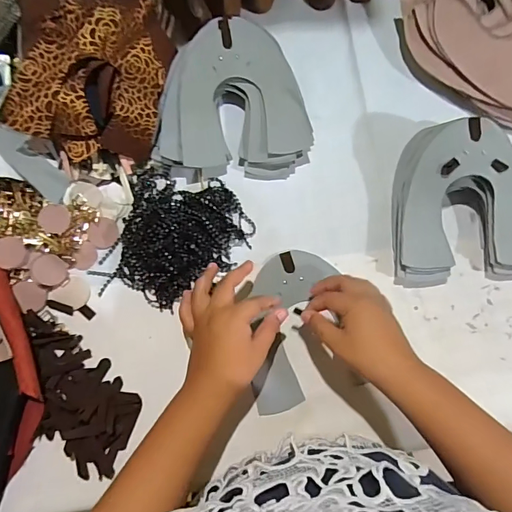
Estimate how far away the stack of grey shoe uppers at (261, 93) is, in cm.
48.9
